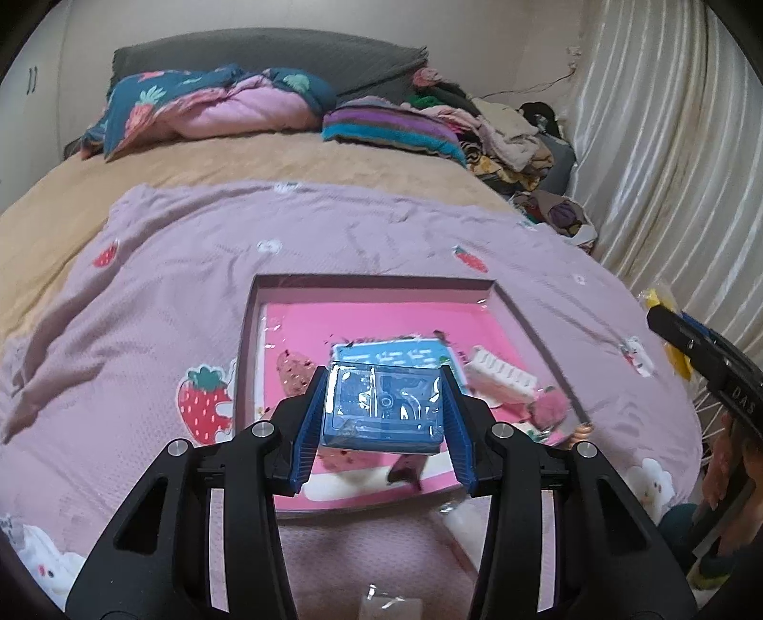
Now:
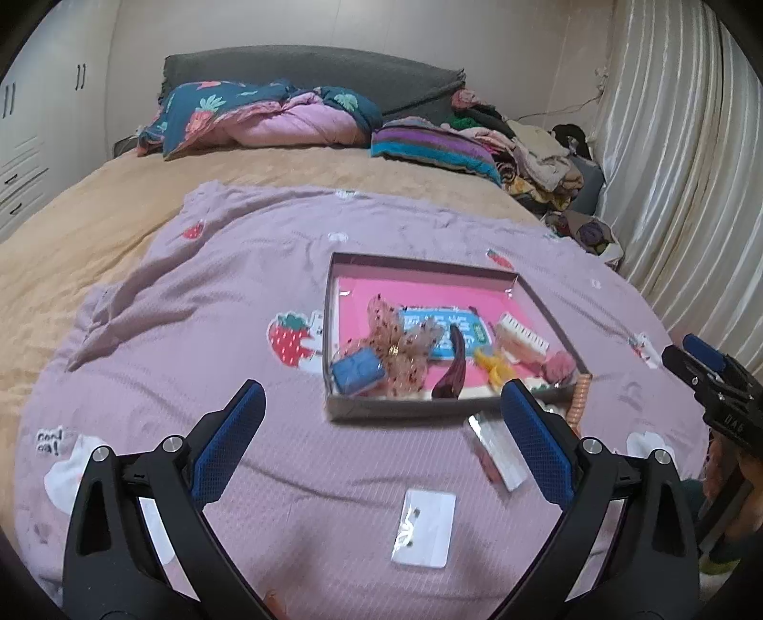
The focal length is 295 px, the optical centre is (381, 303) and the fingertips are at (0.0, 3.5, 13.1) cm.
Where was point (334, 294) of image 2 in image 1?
[258, 332]
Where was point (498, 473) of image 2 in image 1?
[471, 564]
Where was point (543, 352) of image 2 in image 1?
[530, 392]
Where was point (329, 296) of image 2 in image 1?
[249, 338]
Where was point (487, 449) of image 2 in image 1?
[460, 542]
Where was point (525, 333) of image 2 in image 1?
[505, 371]
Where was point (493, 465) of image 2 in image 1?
[468, 559]
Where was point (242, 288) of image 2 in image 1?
[150, 334]
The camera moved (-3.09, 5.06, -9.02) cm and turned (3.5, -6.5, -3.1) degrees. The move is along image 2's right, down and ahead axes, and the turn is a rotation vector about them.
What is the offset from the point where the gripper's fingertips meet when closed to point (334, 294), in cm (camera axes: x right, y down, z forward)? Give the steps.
In image 1: (258, 332)
Lens distortion: small
Corrected for the turn = (258, 332) rotated by (-3.5, 6.5, 3.1) degrees = (293, 343)
Shift in y = 343 − 294 = 49 px
Pixels from centre = 343 − 303 = 40 px
Depth = (focal length × move down − pixels from centre × move ahead) ÷ shift = (295 × 5.06 − 40 × (-9.02)) ÷ 49 = (1492.7 − (-360.8)) ÷ 49 = 1853.5 ÷ 49 = 37.8 cm
Right of the camera = (x − centre x) × depth ÷ focal length = (334 − 381) × 37.8 ÷ 295 = -6.0 cm
Down from the camera = (y − centre y) × depth ÷ focal length = (294 − 303) × 37.8 ÷ 295 = -1.2 cm
From the fingertips = (right, down, depth) − fingertips = (-6.0, -1.2, 37.8) − (0.0, 3.5, 13.1) = (-6.0, -4.7, 24.7) cm
Would closing now pinch that exact spot? no
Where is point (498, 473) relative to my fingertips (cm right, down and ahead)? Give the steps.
In image 1: (471, 564)
Lens distortion: too large to triangulate
Estimated depth ≈ 20.7 cm
Right of the camera ≈ 10.1 cm
Down from the camera ≈ 14.5 cm
From the fingertips = (right, down, depth) − fingertips = (10.1, 14.5, 20.7) − (0.0, 3.5, 13.1) = (10.1, 11.0, 7.6) cm
Would closing now pinch that exact spot? no
